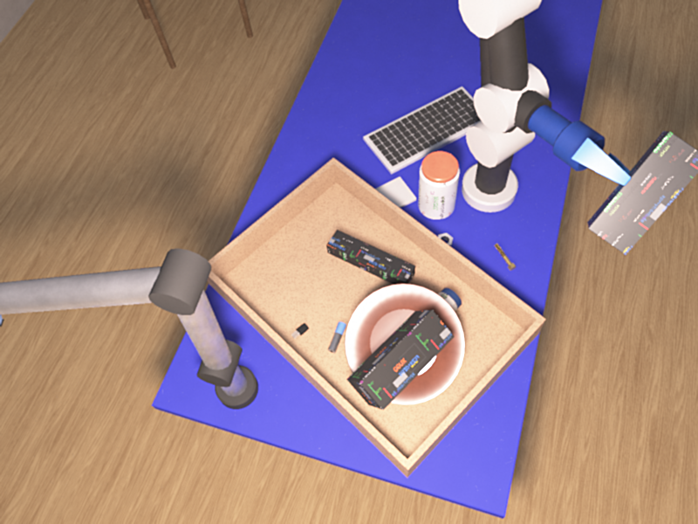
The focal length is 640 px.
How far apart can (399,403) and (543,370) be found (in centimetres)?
96.5

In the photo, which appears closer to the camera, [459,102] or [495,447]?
[495,447]

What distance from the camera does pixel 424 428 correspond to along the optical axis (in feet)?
4.040

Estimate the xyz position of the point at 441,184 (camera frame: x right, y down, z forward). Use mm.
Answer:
(196, -164, 1351)

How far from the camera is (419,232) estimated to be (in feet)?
4.529

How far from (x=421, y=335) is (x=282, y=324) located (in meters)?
0.333

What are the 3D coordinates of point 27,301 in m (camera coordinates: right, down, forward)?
(-0.477, 0.059, 0.942)

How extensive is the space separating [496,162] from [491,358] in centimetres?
39.9

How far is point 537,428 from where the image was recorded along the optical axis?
1.972 metres

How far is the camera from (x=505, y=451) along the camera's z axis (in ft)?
3.947

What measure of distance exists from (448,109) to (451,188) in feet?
1.084

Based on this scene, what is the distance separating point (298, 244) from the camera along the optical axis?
1456mm

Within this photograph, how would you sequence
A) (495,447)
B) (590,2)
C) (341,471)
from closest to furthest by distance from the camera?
1. (495,447)
2. (590,2)
3. (341,471)

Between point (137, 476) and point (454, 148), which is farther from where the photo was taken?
point (137, 476)

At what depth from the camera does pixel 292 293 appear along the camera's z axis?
1.395m

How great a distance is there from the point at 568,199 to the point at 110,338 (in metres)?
1.737

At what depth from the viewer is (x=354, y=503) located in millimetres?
1900

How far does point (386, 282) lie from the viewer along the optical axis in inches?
54.86

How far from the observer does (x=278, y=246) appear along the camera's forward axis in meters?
1.458

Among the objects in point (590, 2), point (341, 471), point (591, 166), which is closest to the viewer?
point (591, 166)

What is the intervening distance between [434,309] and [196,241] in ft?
4.472

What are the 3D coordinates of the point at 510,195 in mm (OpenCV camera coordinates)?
(368, -152, 1446)

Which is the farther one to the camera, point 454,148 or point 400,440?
point 454,148
